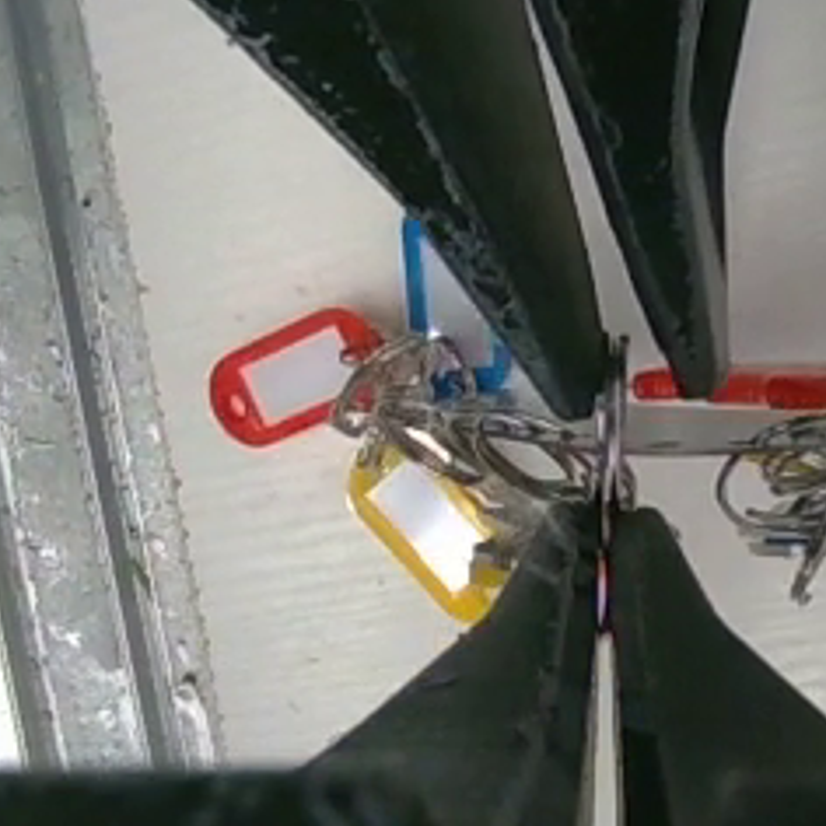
Tell me the actual length of the red tag seen at [278, 386]. Use centimeters. Format: JSON
Answer: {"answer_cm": 4.2}
For my lab report, what is the width of the red tag seen at [278, 386], in centimeters? Format: JSON
Answer: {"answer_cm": 2.2}
i need the depth for the red tag seen at [278, 386]
Use centimeters. Format: JSON
Answer: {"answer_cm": 30.7}
Measure how far the red tag seen at [278, 386] and the yellow tag seen at [432, 526] are from each other. Use centimeters. Format: JSON
Answer: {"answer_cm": 4.7}
